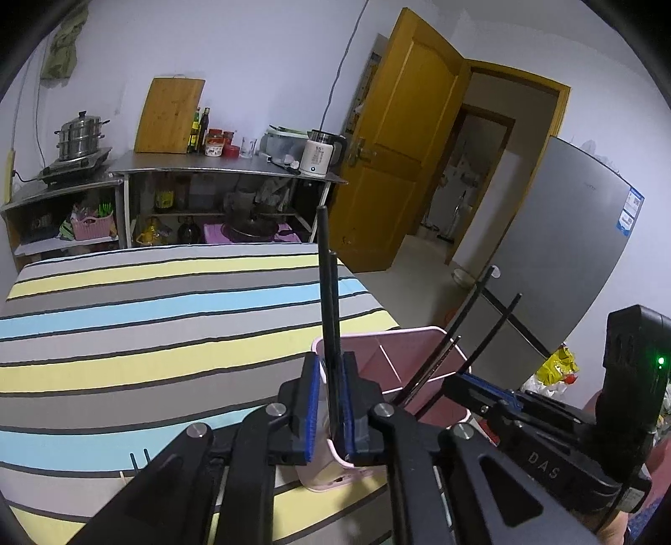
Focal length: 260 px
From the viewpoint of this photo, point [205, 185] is 48.9 inches away.
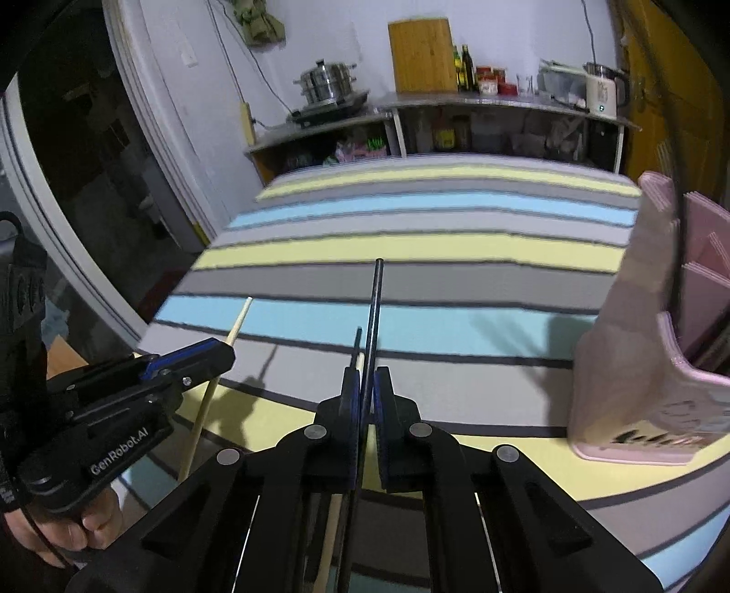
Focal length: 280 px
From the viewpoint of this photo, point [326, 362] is 8.8 inches away.
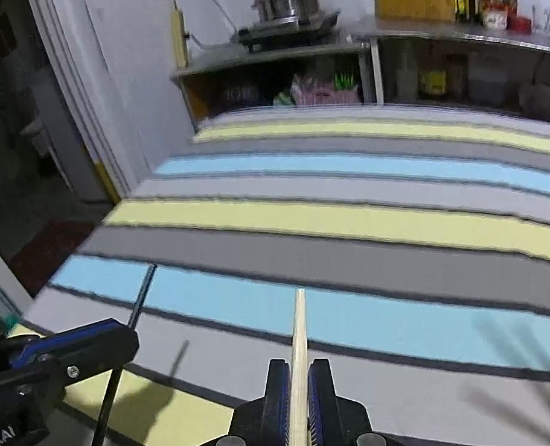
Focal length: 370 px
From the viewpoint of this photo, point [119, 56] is 44.2 inches away.
